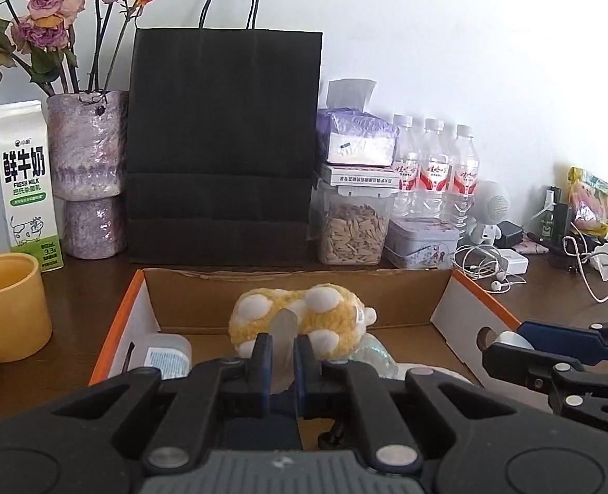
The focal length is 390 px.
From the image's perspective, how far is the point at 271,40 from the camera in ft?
1.497

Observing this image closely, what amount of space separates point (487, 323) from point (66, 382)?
0.387m

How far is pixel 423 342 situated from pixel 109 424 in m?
0.374

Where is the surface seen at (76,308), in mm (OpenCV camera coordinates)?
(-259, 71, 388)

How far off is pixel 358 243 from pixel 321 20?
360 mm

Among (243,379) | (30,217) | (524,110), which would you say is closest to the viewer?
(243,379)

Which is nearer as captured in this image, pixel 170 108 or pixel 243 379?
pixel 243 379

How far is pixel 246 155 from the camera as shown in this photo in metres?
0.499

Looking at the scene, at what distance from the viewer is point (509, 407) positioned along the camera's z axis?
0.073 meters

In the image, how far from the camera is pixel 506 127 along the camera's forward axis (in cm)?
67.0

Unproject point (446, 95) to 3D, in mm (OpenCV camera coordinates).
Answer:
(258, -269, 628)

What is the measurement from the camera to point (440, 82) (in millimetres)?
618

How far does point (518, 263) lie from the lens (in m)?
0.584

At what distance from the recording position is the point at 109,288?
17.31 inches

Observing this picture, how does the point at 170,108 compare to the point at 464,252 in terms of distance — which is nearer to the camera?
the point at 170,108

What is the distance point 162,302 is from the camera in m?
0.355

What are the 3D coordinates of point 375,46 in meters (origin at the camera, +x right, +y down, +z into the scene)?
(0.121, -0.331, 0.578)

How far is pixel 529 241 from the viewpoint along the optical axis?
72.4cm

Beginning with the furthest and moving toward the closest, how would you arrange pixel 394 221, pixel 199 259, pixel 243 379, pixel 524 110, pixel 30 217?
pixel 524 110, pixel 394 221, pixel 199 259, pixel 30 217, pixel 243 379

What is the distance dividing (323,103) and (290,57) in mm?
143

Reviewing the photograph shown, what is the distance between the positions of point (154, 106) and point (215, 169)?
0.119 metres

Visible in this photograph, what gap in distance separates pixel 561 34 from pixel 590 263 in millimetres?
495

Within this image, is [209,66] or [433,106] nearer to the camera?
[209,66]
